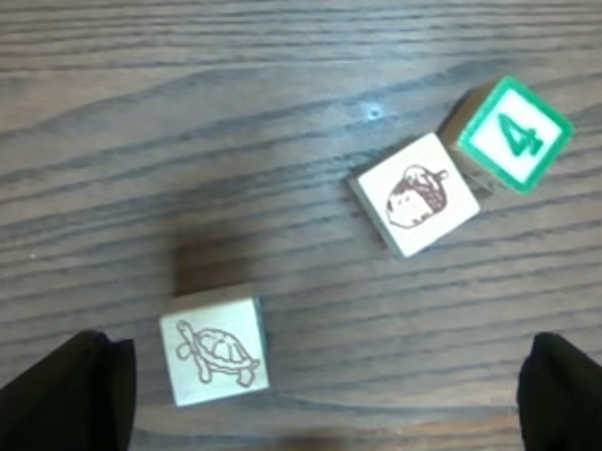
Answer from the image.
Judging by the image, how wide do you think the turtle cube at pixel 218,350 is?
3.1 centimetres

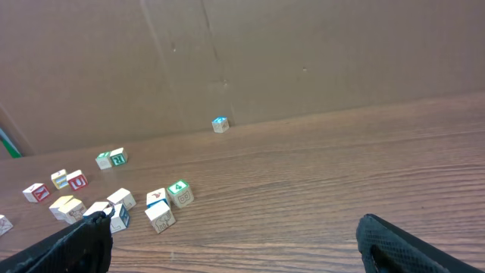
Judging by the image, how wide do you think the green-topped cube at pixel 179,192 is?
3.3 centimetres

